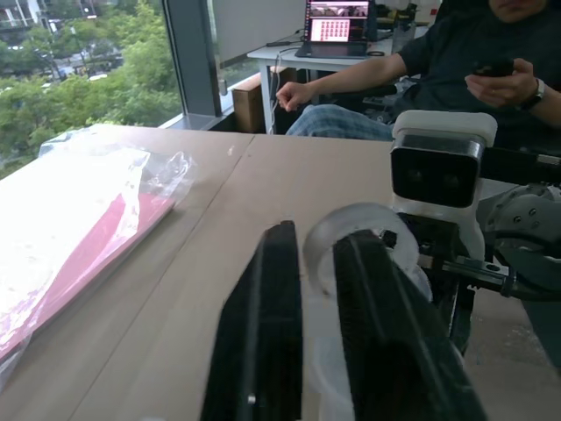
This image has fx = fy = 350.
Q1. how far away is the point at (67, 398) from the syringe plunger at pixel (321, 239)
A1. I get 300 millimetres.

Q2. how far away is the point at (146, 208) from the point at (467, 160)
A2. I get 405 millimetres.

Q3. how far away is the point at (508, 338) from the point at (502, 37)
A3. I get 867 millimetres.

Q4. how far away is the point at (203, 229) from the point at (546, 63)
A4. I get 933 millimetres.

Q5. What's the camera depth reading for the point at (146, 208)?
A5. 465 millimetres or so.

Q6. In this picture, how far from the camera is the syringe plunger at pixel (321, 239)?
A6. Close to 108 millimetres.

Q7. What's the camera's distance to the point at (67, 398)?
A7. Close to 287 millimetres.

